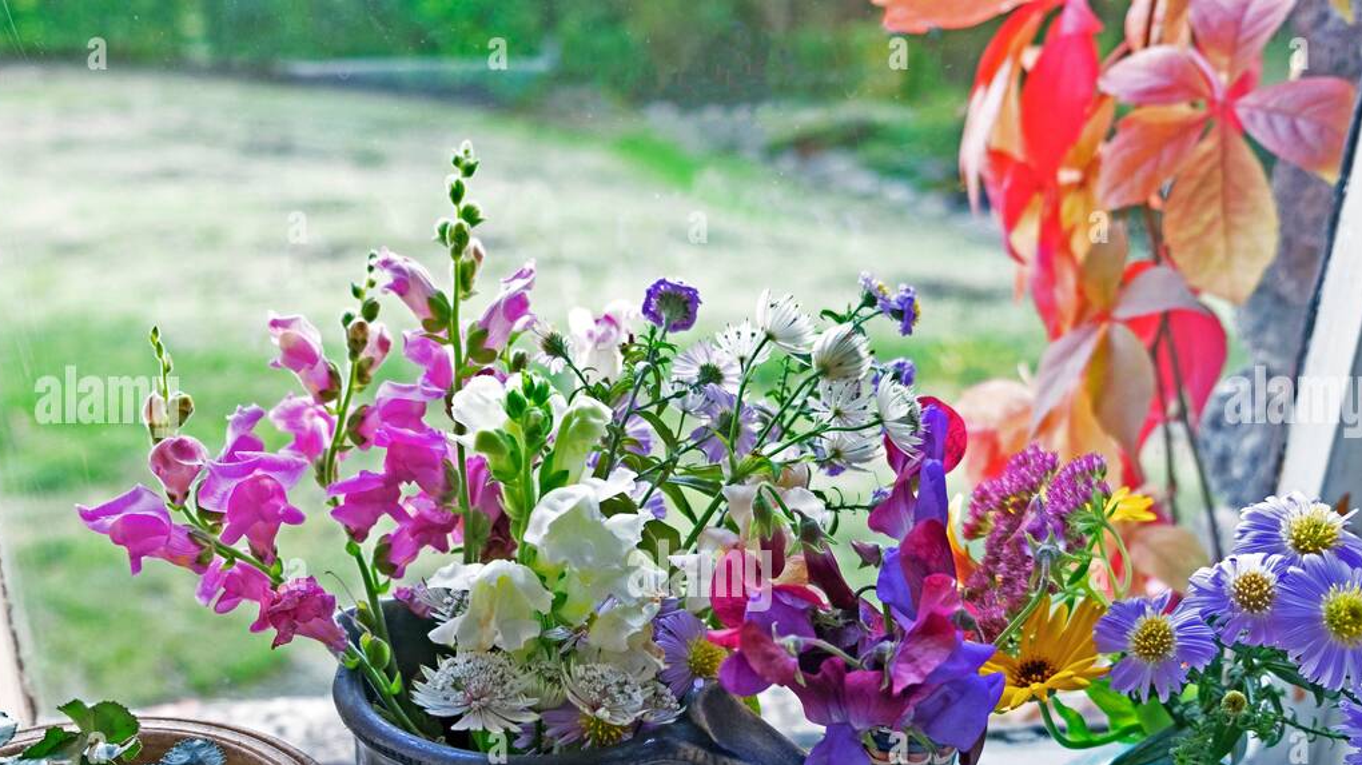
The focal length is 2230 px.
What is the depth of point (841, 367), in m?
0.65
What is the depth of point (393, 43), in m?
0.78
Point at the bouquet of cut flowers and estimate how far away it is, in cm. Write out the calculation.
Pixel: (530, 485)
Endpoints: (92, 526), (919, 437)
Size in pixels = sqrt((919 - 92)^2 + (526 - 437)^2) = 832 px
Real size ≈ 24.4 cm
Depth = focal length * real size / size in pixels = 2230 * 24.4 / 832 = 65.4 cm
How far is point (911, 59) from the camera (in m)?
0.81
